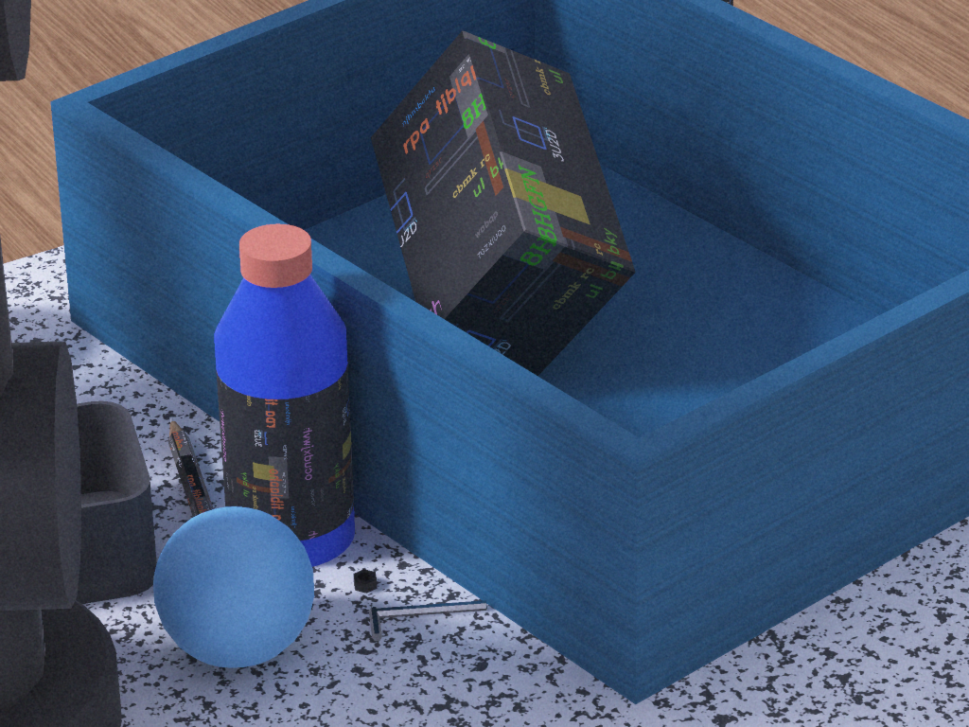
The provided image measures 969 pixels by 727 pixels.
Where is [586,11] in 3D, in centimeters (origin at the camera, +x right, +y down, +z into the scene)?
(5.1, -17.7, 179.7)

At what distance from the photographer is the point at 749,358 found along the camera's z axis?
1678 millimetres

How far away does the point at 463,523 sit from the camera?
1.515 m

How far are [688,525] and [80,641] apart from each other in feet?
0.821

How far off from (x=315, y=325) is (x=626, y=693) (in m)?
0.201

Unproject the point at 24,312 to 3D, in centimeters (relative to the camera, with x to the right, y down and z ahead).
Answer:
(-22.3, -2.4, 172.8)

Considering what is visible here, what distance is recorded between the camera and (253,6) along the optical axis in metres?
3.763

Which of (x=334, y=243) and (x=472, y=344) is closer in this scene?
(x=472, y=344)

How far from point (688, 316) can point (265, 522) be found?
12.54 inches

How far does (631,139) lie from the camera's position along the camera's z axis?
5.930ft

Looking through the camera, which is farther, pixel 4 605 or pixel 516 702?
pixel 516 702

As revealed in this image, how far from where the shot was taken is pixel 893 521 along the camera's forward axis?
60.42 inches

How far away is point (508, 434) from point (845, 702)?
0.579 feet

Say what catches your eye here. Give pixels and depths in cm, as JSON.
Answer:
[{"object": "ball", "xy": [234, 587], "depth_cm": 144.7}, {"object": "pencil", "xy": [188, 470], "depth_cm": 159.5}]

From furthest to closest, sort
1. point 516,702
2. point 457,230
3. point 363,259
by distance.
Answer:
1. point 363,259
2. point 457,230
3. point 516,702

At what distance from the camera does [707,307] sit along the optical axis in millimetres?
1717

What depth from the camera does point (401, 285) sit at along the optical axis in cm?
173.8

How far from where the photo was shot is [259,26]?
5.630ft
